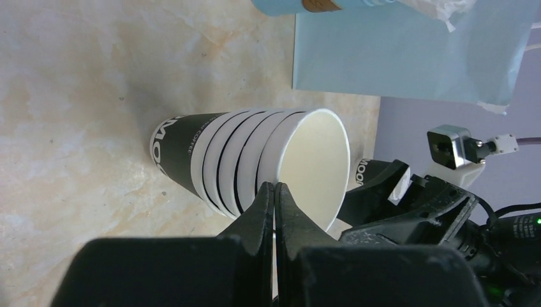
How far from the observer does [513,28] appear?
25.7cm

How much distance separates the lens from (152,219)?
0.30 meters

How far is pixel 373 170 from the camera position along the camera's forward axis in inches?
25.59

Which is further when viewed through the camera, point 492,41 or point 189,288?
point 492,41

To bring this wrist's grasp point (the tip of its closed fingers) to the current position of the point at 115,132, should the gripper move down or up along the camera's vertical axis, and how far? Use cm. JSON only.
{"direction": "up", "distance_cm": 3.9}

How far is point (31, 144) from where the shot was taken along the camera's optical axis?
0.21m

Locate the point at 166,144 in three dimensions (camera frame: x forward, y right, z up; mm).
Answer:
(245, -97, 8)

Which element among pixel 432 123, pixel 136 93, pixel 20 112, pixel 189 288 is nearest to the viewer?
pixel 189 288

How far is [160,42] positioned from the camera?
265 mm

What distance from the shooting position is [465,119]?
677 mm

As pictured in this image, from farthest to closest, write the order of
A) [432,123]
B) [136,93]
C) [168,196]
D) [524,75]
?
[432,123]
[524,75]
[168,196]
[136,93]

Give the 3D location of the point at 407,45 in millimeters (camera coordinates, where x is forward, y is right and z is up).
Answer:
(315, 153, 125)

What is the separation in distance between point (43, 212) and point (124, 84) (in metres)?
0.12

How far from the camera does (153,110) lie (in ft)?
0.90

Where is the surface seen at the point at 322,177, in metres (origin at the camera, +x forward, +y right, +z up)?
(0.216, 0.037, -0.019)

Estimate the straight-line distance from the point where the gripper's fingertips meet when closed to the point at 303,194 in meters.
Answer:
0.07

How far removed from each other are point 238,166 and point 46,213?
179mm

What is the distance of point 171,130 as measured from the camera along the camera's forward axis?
0.25 metres

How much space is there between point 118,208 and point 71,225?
0.128 ft

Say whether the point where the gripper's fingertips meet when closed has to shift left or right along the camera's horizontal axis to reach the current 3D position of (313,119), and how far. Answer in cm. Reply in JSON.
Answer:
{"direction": "right", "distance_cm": 2.6}

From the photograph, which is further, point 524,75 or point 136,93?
point 524,75

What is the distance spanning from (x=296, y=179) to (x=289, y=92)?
0.785 feet

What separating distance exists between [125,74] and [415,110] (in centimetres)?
72.1

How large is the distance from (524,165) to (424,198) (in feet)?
1.72

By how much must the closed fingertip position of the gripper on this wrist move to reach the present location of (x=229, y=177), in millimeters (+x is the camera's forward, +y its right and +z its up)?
(25, -28, 4)

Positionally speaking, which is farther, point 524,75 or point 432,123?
point 432,123

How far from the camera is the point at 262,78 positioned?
1.251ft
